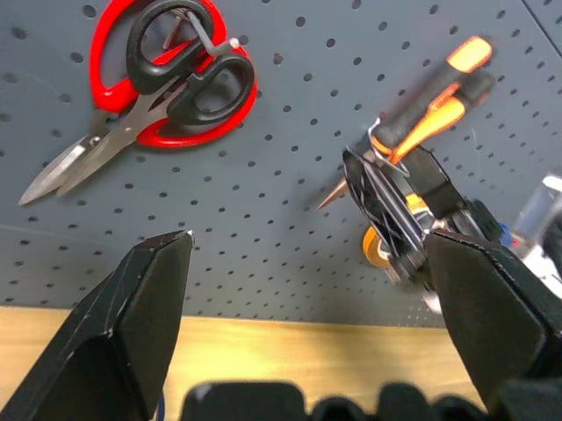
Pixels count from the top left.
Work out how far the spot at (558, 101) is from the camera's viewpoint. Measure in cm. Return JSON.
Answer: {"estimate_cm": 32.1}
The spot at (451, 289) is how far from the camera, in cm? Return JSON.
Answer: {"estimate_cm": 9.3}
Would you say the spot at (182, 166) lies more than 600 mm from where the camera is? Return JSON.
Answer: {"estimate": false}
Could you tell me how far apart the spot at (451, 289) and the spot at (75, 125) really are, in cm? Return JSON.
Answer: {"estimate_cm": 21.5}
